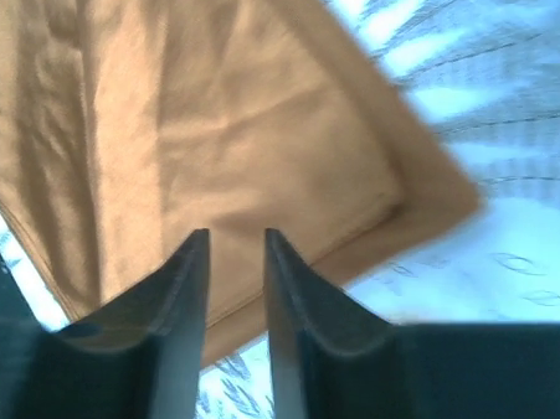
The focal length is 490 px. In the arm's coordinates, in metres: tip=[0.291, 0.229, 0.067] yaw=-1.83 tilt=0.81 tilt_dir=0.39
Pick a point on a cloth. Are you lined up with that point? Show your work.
Cloth: at (149, 84)
Spot straight below the gripper: (300, 202)
Gap right in the picture ≈ -0.074 m
Gap up in the picture ≈ 0.041 m
Picture right, in the arm's axes = (cos(yaw), sin(yaw)) = (cos(-1.83), sin(-1.83)) = (-0.256, -0.967)
Picture up, in the arm's axes = (-sin(yaw), cos(yaw)) = (0.967, -0.256)
Move = gap right · picture right + gap up · picture up = -0.074 · (-0.256, -0.967) + 0.041 · (0.967, -0.256) = (0.059, 0.061) m
Target = tip + move = (0.291, 0.229) + (0.059, 0.061) = (0.350, 0.290) m
Distance to move = √(0.059² + 0.061²) = 0.085 m
Lined up (within 0.02 m)? 0.085 ≥ 0.02, so no
